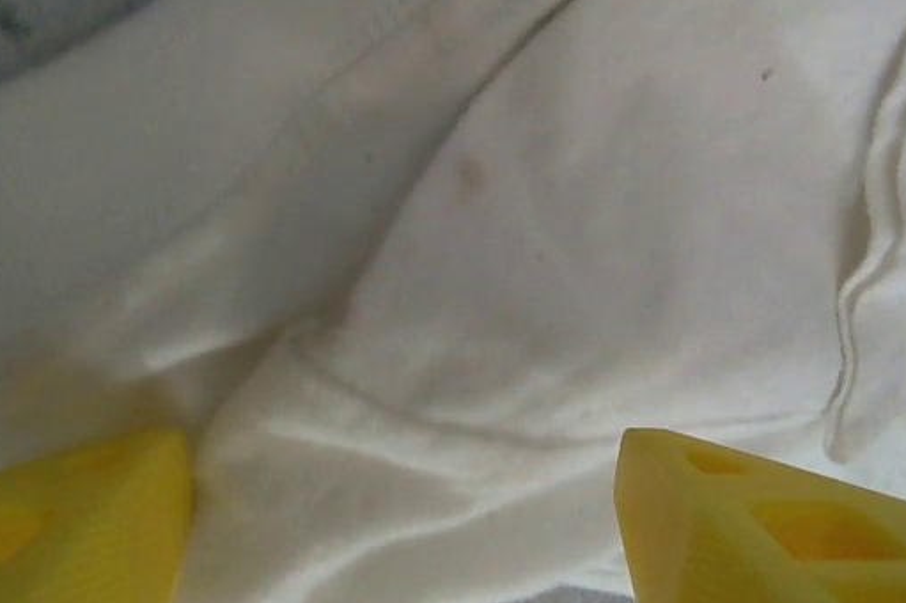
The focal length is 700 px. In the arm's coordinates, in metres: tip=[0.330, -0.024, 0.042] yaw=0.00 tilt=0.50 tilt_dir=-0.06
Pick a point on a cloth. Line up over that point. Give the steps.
Cloth: at (410, 213)
Going straight down, the gripper lands at: (360, 406)
Gap right in the image ≈ 0.015 m
Gap up in the image ≈ 0.023 m
Image right, in the arm's axes = (cos(yaw), sin(yaw)) = (cos(0.00), sin(0.00)) = (1.000, 0.000)
Image up, in the arm's axes = (-sin(yaw), cos(yaw)) = (0.000, 1.000)
Move = gap right * image right + gap up * image up = 0.015 * (1.000, 0.000) + 0.023 * (0.000, 1.000) = (0.015, 0.023) m
Target = tip + move = (0.330, -0.024) + (0.015, 0.023) = (0.345, -0.001) m
Length of the move = sqrt(0.015^2 + 0.023^2) = 0.027 m
Lined up to begin with (within 0.02 m)? 0.027 >= 0.02, so no
